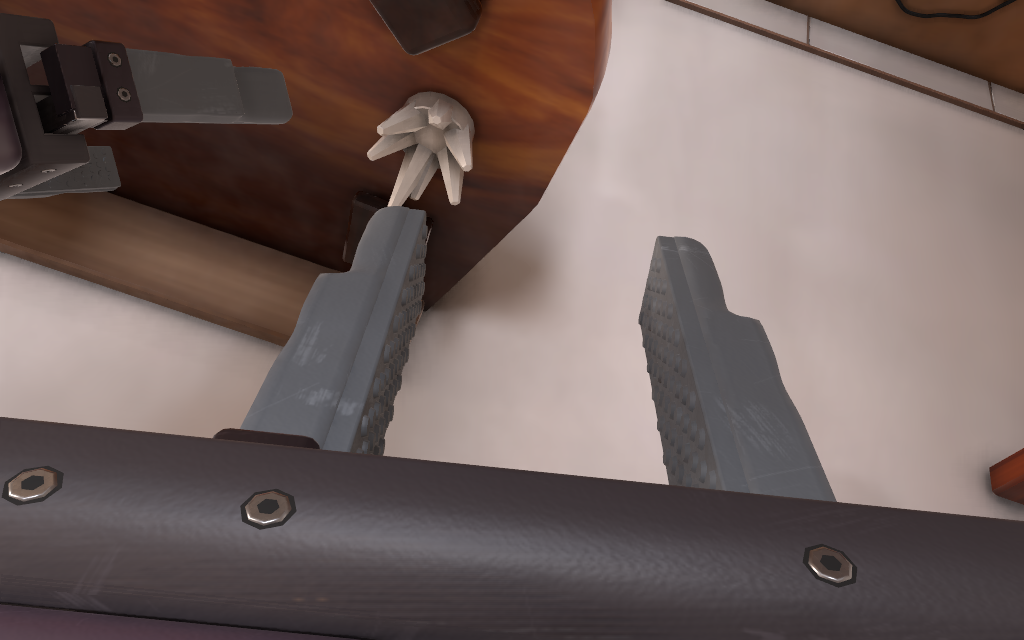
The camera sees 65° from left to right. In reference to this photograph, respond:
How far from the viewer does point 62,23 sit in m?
0.639

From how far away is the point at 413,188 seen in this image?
0.623 meters

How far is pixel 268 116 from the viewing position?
311mm

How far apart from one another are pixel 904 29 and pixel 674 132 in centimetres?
51.0

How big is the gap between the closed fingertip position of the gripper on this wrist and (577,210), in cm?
80.7

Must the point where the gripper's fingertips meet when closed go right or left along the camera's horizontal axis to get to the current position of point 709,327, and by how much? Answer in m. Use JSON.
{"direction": "right", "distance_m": 0.027}

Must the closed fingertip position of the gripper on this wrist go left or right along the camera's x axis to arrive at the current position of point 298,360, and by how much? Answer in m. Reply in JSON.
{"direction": "left", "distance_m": 0.035}

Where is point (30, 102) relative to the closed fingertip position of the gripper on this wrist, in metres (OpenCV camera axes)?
(-0.152, -0.055, 0.080)

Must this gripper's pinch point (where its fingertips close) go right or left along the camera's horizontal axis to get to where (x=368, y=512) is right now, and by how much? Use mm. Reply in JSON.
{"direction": "left", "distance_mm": 18}

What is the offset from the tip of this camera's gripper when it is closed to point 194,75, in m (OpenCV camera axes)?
(-0.116, -0.075, 0.116)

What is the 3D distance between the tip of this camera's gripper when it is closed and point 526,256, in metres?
0.740

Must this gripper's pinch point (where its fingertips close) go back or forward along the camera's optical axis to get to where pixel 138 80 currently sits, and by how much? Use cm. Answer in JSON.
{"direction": "forward", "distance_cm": 9.6}

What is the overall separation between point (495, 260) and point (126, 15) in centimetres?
42.5

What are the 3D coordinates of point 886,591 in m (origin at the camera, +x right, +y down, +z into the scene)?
(0.033, 0.024, 0.070)

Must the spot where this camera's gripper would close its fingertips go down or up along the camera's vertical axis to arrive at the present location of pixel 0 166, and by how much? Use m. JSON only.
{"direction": "up", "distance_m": 0.034}

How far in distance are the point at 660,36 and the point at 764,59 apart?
0.555 feet

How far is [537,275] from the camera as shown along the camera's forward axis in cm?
88.9

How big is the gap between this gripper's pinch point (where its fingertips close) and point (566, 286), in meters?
0.729

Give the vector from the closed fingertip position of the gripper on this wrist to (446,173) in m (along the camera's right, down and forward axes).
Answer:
(-0.055, -0.102, 0.450)

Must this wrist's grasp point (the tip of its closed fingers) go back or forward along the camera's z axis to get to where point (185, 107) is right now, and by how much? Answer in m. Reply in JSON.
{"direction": "forward", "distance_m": 0.110}
